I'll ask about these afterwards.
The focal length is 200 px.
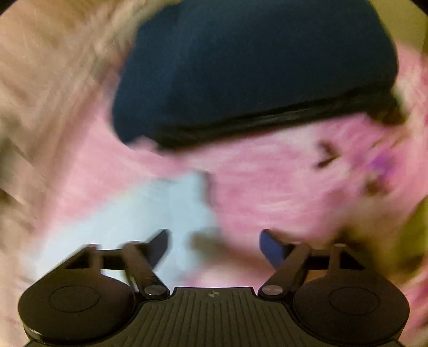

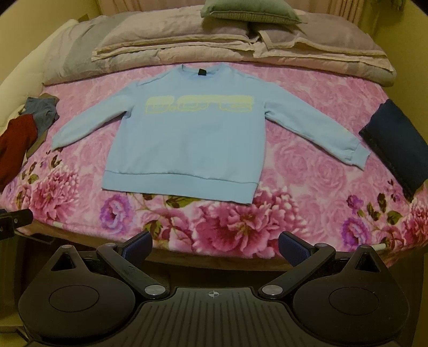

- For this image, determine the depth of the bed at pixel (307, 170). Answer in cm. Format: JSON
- {"value_cm": 49.0}
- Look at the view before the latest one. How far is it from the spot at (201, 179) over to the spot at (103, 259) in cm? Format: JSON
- {"value_cm": 12.8}
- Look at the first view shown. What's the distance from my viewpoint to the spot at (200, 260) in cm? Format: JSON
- {"value_cm": 16.7}
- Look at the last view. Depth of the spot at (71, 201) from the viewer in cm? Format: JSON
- {"value_cm": 48.4}
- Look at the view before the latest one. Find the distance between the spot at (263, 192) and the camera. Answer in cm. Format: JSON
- {"value_cm": 16.2}
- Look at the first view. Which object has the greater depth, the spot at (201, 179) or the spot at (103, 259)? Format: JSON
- {"value": "spot at (201, 179)"}
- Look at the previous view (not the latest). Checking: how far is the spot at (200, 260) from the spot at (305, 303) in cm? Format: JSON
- {"value_cm": 13.0}
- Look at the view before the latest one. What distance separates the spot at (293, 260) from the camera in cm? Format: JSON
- {"value_cm": 7.6}
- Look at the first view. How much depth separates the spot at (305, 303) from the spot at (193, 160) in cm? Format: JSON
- {"value_cm": 15.6}
